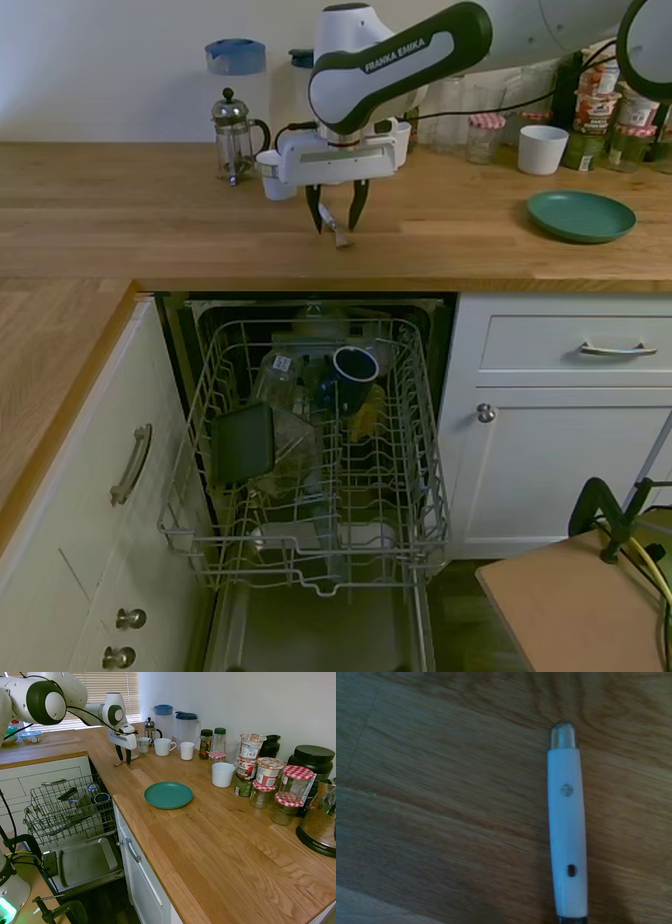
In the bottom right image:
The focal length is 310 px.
**Tell me: the white handle at (567, 840) or the spot at (493, 719), which is nearer the camera?**
The white handle at (567, 840).

**Depth to the spot at (647, 753), please. Give it in centimeters.**
15.9 centimeters.

**Straight-line distance, the white handle at (567, 840) to the spot at (401, 700) (centimeters)?**
11.0 centimeters.

